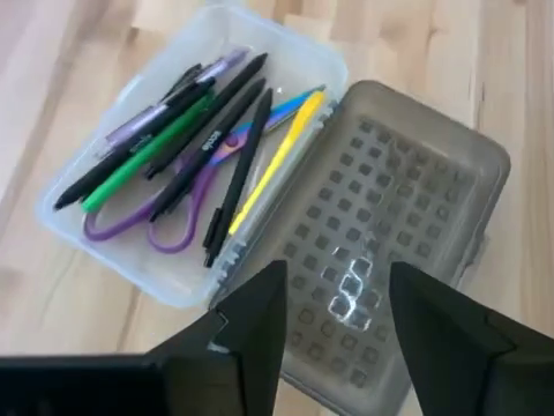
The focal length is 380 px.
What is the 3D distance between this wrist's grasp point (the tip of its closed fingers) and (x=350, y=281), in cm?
16.8

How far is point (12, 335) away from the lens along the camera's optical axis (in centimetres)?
26.8

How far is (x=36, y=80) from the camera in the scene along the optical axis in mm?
324

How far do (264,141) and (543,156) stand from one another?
232mm

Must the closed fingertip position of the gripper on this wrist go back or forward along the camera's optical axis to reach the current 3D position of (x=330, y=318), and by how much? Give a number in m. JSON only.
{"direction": "forward", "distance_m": 0.153}

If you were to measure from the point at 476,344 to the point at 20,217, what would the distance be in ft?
1.062

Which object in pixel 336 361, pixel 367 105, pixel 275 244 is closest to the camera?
pixel 336 361

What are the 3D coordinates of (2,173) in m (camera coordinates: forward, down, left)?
(0.302, -0.026, 0.210)

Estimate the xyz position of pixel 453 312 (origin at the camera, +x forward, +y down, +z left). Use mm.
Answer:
(70, 20, -34)

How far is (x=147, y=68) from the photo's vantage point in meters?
0.325

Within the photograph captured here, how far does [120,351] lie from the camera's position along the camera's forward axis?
0.263m

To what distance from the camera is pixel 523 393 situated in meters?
0.048

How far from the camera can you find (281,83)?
320 mm

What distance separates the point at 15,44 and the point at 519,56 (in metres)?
0.444

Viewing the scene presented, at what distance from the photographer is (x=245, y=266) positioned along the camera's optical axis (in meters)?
0.276

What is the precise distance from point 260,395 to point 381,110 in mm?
281

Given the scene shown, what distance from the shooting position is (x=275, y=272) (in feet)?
0.319

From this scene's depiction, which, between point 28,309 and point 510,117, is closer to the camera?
point 28,309

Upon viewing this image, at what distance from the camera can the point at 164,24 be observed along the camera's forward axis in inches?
13.28

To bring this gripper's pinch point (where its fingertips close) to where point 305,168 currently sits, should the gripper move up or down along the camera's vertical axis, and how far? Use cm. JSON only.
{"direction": "up", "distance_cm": 5.2}

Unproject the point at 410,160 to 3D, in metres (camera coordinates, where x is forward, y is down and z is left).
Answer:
(0.296, -0.039, -0.108)

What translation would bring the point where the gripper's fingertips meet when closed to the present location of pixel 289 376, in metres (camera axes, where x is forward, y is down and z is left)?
(0.146, 0.095, 0.010)

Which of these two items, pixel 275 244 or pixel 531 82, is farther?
pixel 531 82

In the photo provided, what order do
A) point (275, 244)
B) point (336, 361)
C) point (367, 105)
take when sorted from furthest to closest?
point (367, 105) → point (275, 244) → point (336, 361)

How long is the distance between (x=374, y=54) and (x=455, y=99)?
0.267 feet

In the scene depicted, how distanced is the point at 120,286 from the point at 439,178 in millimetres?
255

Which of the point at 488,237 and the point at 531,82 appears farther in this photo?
the point at 531,82
